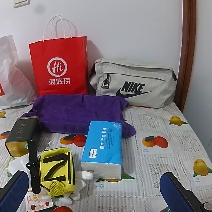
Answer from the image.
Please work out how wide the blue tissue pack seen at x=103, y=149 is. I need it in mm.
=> About 86 mm.
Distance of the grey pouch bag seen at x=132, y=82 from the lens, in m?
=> Somewhere near 0.583 m.
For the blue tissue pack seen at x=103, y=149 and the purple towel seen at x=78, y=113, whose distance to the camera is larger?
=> I'd go with the purple towel.
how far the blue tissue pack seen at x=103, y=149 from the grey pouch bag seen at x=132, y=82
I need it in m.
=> approx 0.354 m
